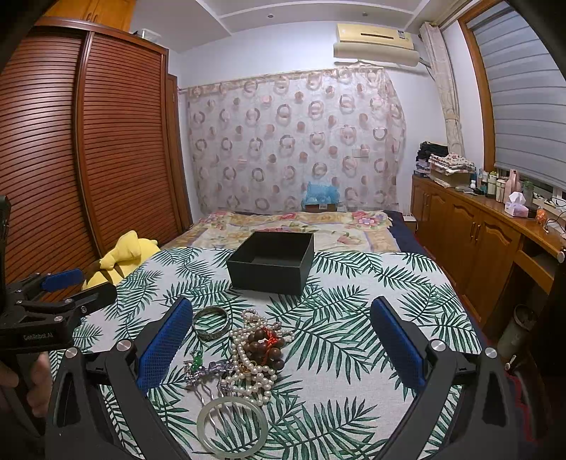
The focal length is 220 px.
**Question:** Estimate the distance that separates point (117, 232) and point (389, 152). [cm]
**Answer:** 232 centimetres

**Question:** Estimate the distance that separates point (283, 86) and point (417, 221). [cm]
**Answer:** 194 centimetres

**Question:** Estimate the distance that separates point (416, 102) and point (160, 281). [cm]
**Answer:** 253 centimetres

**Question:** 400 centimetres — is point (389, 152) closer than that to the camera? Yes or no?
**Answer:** Yes

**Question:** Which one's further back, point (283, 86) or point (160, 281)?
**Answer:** Point (283, 86)

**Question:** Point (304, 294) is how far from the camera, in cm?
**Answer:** 35 centimetres

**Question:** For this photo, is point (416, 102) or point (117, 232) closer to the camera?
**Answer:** Point (117, 232)

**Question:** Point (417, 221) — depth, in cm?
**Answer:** 192 centimetres

